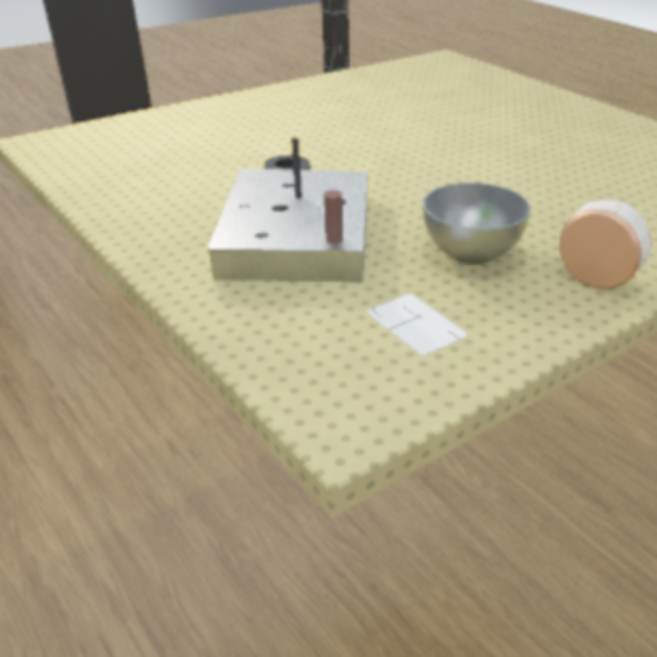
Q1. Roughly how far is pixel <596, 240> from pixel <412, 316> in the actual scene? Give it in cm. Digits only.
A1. 19.6

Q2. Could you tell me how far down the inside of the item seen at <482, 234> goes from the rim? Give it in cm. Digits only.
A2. 5.4

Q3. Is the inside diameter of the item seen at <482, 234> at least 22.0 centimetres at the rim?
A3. No

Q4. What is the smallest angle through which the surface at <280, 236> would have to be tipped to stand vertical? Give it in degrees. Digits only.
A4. 90

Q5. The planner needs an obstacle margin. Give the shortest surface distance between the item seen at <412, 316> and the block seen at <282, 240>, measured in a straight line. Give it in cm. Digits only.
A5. 4.5

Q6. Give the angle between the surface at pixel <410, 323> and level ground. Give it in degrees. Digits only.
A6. 0

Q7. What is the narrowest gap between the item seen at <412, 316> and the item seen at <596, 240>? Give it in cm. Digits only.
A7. 14.7

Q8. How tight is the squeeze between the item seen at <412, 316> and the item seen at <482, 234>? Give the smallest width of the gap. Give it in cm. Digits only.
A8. 6.5

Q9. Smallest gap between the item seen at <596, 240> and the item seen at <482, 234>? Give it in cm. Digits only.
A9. 3.5

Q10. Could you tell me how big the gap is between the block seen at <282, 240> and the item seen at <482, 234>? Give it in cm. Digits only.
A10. 6.1

